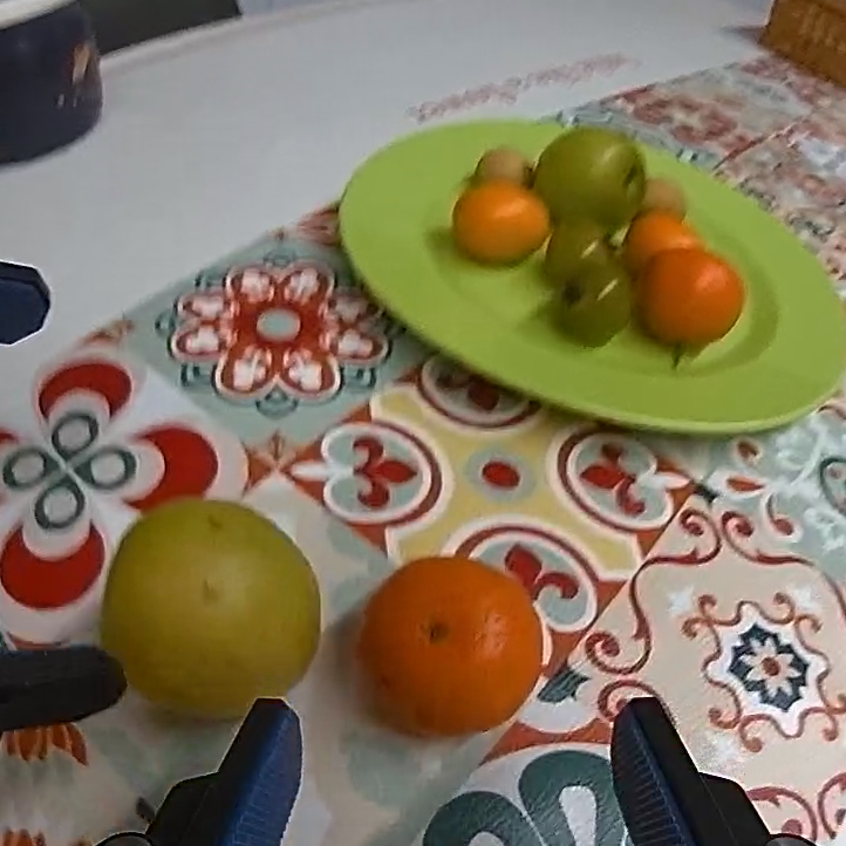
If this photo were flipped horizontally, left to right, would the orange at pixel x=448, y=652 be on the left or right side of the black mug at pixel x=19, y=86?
left
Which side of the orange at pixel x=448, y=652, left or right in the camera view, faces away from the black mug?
right
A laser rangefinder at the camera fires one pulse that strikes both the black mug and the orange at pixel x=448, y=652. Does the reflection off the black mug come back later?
yes
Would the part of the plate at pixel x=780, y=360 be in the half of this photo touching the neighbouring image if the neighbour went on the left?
no
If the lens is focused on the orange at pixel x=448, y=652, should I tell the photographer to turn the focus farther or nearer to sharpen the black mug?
farther
